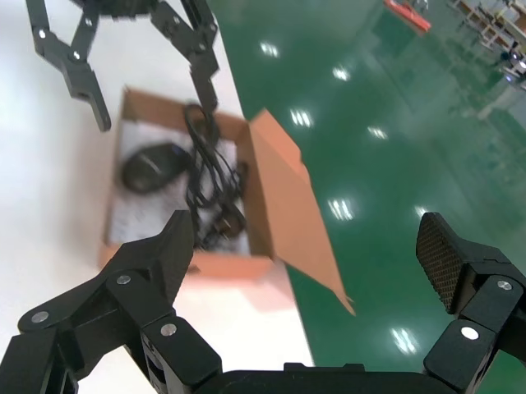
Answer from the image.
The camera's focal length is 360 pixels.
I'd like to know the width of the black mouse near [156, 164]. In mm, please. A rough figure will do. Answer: 48 mm.
